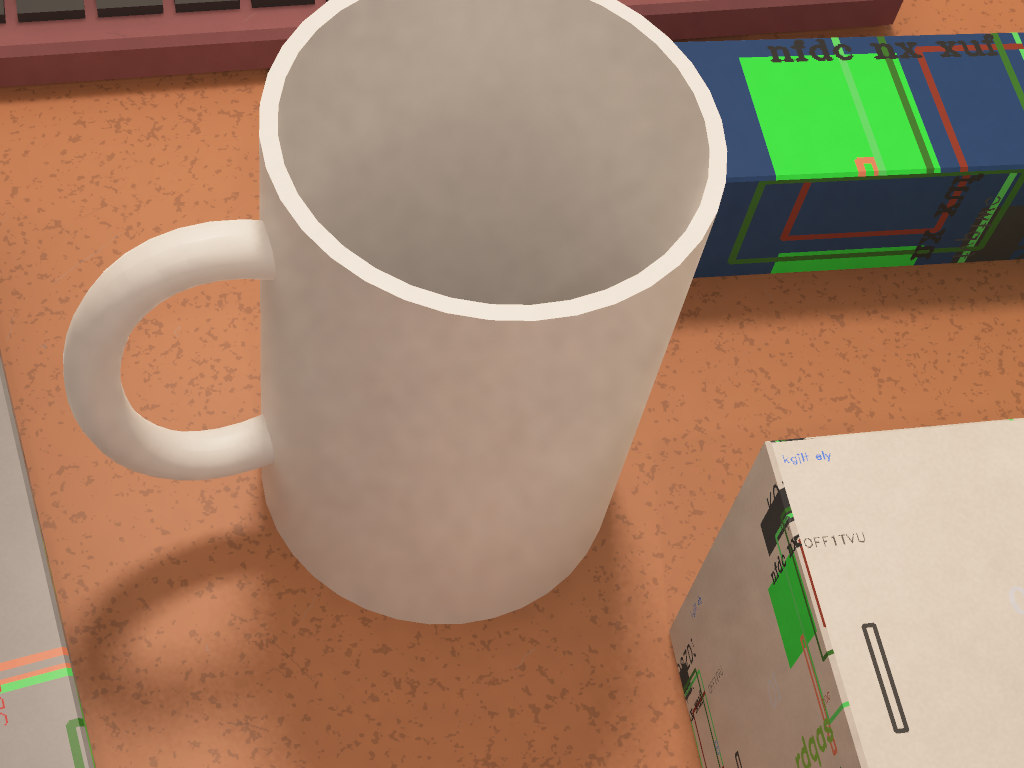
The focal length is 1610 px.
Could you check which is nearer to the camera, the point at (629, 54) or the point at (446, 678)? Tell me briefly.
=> Should be the point at (629, 54).
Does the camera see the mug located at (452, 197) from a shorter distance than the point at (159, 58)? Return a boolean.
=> True
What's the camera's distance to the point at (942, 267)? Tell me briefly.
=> Around 410 millimetres.
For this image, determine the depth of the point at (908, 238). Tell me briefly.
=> Close to 397 millimetres.
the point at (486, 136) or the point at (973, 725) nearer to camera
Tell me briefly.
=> That's the point at (973, 725).
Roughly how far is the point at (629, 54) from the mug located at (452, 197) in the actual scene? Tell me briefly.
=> They're about 62 millimetres apart.
